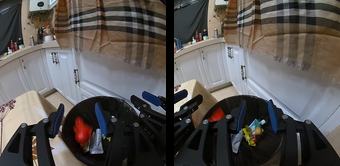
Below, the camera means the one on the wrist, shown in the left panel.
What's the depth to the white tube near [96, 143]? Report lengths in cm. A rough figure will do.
23
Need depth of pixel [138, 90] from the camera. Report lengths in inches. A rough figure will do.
12
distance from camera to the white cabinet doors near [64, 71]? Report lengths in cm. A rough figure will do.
72
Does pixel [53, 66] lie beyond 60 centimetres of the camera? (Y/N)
Y.
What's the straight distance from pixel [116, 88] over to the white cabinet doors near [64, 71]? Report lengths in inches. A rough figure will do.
20
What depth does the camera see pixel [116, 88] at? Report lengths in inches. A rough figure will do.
15
